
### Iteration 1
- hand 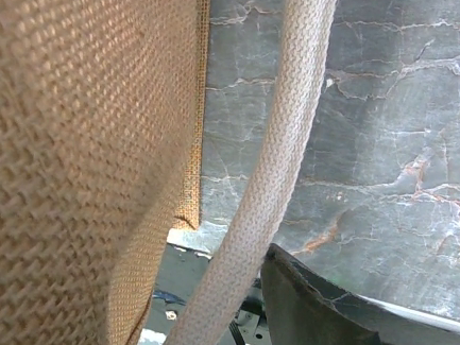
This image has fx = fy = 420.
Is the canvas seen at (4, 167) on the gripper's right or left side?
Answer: Left

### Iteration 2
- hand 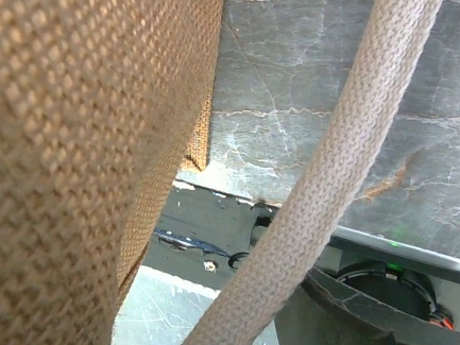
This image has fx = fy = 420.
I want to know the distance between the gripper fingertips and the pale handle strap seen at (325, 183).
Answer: ~6.4 cm
